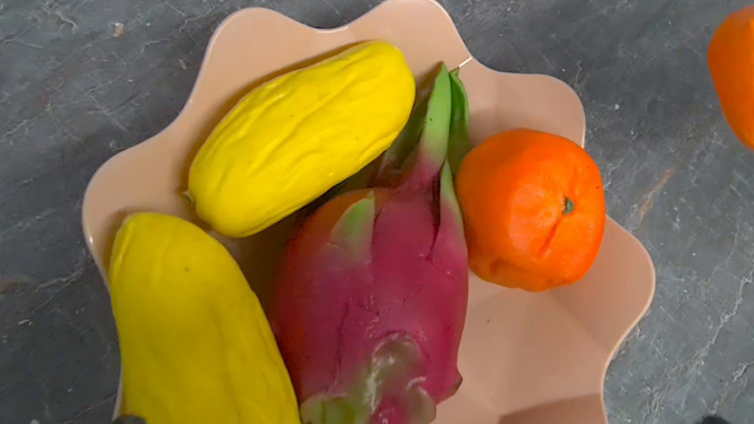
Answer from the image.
Compared with the dragon fruit @ (366, 315), is the orange @ (527, 182) on the right or the left in the picture?
a. left
b. right
b. right
Is the orange @ (527, 182) thinner than 4 inches in width?
a. Yes
b. No
a. Yes
Relative to the photo, should the orange @ (527, 182) be pushed down or up so it arrives at the dragon fruit @ (366, 315)?
a. up
b. down
b. down
